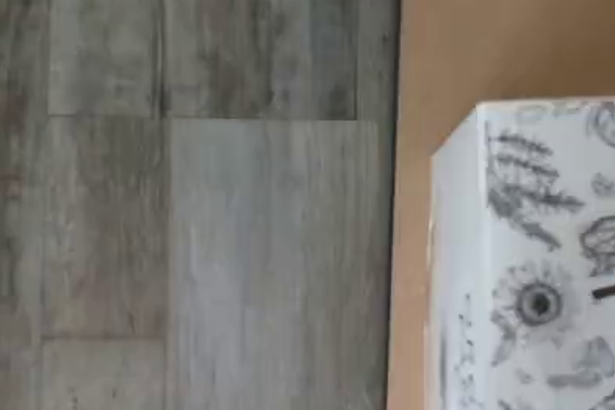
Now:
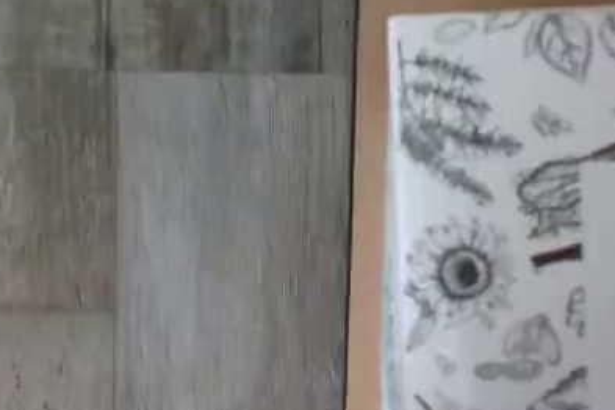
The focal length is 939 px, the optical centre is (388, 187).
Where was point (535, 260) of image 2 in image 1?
[595, 294]
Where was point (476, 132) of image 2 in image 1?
[547, 193]
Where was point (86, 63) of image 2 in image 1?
[143, 111]
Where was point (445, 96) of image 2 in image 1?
[523, 165]
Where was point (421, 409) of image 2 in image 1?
out of view
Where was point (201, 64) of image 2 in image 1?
[247, 112]
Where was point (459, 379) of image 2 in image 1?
[535, 387]
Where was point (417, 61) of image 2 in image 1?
[500, 138]
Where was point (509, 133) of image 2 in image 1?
[573, 194]
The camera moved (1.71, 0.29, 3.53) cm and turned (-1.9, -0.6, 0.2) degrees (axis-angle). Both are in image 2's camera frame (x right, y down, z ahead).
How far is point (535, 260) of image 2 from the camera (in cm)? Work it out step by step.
Same point in image 1: (595, 294)
Lens distortion: small
Without the rotation = (595, 294) rotated by (1.9, 0.6, -0.2) degrees = (605, 262)
Shift in x = 605 - 535 = 70 px
Pixels from centre = 605 - 388 = 217 px
Depth = (focal length * move right - pixels from centre * move ahead) / shift = (939 * 1.71 - 217 * 3.53) / 70 = (1605.69 - 766.01) / 70 = 839.68 / 70 = 12.0 cm
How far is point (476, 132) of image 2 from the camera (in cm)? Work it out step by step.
Same point in image 1: (547, 193)
Lens distortion: small
Without the rotation = (547, 193) rotated by (1.9, 0.6, -0.2) degrees = (557, 161)
Shift in x = 557 - 476 = 81 px
Pixels from centre = 557 - 388 = 169 px
Depth = (focal length * move right - pixels from centre * move ahead) / shift = (939 * 1.71 - 169 * 3.53) / 81 = (1605.69 - 596.57) / 81 = 1009.12 / 81 = 12.5 cm
